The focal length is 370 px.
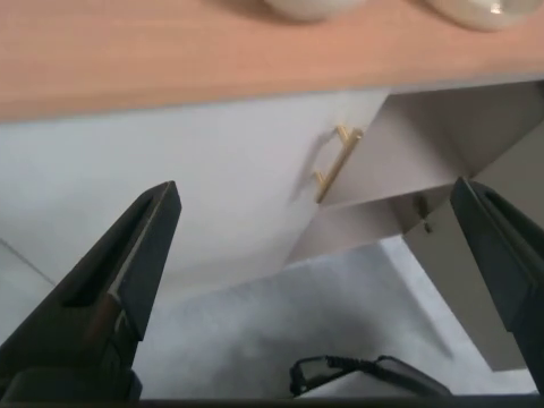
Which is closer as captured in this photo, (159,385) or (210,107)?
(210,107)

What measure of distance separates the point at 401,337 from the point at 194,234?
2.494ft

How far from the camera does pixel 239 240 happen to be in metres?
0.61

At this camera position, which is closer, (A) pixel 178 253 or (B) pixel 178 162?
(B) pixel 178 162

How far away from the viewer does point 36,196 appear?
341 mm

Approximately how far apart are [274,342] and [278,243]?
38.4cm

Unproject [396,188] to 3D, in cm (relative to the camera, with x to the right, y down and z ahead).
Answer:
(24.6, -3.0, 72.2)

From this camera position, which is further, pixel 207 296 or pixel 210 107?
pixel 207 296

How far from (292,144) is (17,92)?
9.31 inches

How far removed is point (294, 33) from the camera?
31.0 centimetres

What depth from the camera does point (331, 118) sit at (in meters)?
0.37

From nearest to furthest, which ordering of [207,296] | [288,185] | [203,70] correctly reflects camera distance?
[203,70], [288,185], [207,296]

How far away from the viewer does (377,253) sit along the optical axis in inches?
44.20

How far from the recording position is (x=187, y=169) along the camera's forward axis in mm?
371

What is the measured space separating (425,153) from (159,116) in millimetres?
637

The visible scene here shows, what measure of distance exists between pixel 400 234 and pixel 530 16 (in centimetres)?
69.7

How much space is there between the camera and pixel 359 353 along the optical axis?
3.200ft

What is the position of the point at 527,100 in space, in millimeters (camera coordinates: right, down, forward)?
(448, -182, 623)

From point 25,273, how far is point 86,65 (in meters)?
0.34

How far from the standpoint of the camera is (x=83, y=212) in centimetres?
38.8

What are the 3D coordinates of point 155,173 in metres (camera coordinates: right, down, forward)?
(-0.111, -0.029, 0.361)

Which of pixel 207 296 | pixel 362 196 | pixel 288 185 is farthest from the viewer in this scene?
pixel 207 296

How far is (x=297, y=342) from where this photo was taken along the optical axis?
95.7 centimetres
